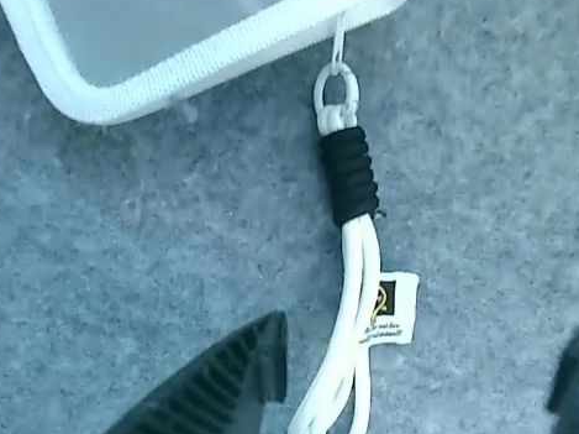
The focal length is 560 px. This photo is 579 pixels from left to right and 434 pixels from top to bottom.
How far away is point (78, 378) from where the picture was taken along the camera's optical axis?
21.2cm

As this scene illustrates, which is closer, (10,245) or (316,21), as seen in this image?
(316,21)

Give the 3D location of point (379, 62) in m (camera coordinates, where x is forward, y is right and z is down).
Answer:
(0.196, 0.032, -0.055)

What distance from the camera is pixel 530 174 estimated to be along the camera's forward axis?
7.68 inches

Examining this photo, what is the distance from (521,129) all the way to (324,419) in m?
0.125

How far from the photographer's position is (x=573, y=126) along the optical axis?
193 millimetres

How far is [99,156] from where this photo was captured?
0.673ft

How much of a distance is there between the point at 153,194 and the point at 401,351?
0.108 metres

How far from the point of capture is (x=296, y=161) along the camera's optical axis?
0.201m

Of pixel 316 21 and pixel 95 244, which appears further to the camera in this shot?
pixel 95 244

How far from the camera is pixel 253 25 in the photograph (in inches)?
6.74

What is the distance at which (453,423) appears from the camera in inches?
8.07

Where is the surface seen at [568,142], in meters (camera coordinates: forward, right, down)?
(0.193, 0.100, -0.027)

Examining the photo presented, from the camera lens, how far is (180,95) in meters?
0.184

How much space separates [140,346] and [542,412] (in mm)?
152

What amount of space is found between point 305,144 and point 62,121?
0.283 feet

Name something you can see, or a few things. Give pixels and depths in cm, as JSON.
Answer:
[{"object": "black wrap", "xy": [351, 176], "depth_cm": 19.2}]
